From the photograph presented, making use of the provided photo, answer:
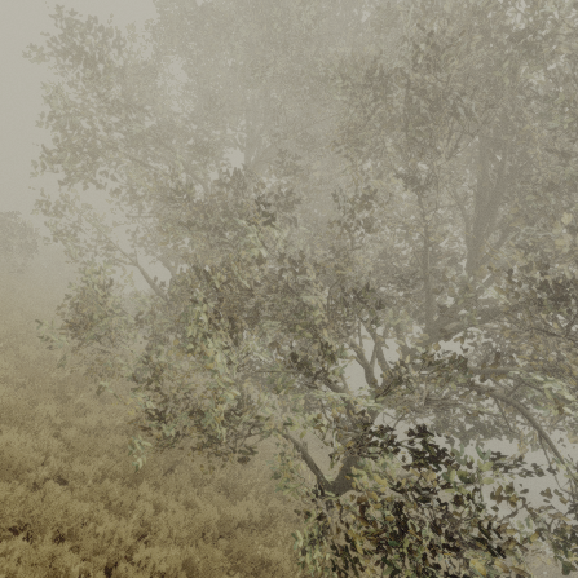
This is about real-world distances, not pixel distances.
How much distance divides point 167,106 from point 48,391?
31.4 ft

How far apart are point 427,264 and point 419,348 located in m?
1.72

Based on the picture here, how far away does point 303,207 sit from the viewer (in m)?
14.5

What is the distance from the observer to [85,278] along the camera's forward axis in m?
9.05

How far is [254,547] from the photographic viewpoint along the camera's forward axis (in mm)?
7249

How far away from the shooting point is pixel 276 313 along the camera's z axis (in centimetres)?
826

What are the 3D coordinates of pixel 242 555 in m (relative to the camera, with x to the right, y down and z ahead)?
(-0.84, 4.70, 7.09)

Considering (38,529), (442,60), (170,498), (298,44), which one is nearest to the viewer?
(38,529)

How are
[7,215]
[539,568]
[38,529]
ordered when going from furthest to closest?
[7,215]
[539,568]
[38,529]

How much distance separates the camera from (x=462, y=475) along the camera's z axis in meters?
5.03

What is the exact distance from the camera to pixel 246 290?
742 centimetres

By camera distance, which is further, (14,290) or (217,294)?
(14,290)

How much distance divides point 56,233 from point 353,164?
31.0 feet

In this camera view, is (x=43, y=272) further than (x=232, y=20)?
Yes

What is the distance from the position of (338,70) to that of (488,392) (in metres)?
6.45

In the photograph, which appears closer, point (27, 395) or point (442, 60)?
point (442, 60)

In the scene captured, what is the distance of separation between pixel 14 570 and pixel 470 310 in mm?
7470

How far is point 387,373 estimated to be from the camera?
664cm

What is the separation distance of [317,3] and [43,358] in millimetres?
11572

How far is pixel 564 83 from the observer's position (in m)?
6.38

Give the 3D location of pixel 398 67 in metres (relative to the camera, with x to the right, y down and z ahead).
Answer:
(1.66, -3.40, 6.67)

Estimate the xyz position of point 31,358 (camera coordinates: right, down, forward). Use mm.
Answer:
(-6628, 1802, 10068)

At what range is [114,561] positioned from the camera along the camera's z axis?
5.72 metres
